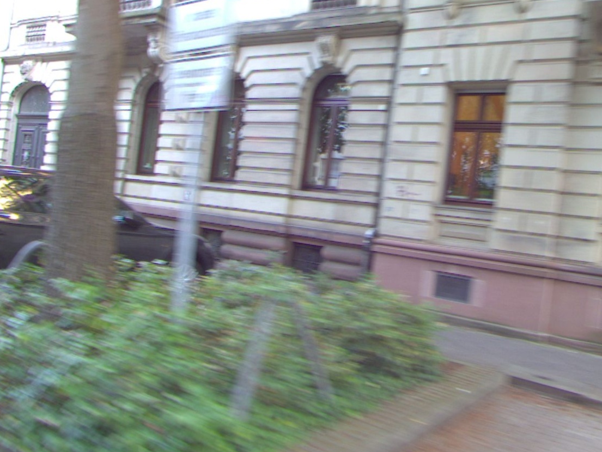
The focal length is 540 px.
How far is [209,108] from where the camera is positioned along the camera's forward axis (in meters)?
3.27

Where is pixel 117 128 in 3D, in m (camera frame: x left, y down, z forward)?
(1.42, -0.74, 4.55)

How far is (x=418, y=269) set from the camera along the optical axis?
8486 mm

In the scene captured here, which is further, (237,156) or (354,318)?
(237,156)

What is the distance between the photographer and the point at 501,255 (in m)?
7.71

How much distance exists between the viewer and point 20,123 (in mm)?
17234

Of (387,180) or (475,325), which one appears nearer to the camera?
(475,325)

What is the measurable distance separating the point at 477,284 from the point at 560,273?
1.22 metres

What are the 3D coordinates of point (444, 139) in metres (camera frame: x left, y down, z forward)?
(-2.36, -1.36, 8.60)

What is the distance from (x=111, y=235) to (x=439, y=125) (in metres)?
5.70

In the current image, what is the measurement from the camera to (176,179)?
41.0ft

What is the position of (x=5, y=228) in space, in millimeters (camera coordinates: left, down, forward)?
(3050, 33, 6157)

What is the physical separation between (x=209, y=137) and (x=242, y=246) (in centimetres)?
785

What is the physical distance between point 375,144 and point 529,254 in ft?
10.9

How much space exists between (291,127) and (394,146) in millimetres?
2430

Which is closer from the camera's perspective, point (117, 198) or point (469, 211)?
point (117, 198)

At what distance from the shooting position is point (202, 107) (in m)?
3.31

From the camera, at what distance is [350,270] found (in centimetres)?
942

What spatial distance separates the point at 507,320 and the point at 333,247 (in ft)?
11.2

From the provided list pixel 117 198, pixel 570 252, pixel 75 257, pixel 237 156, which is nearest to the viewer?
pixel 75 257

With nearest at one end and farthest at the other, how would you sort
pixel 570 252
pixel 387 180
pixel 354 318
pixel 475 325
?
pixel 354 318
pixel 570 252
pixel 475 325
pixel 387 180

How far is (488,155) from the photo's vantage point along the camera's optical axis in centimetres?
1235

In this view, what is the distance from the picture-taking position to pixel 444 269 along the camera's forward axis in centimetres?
821
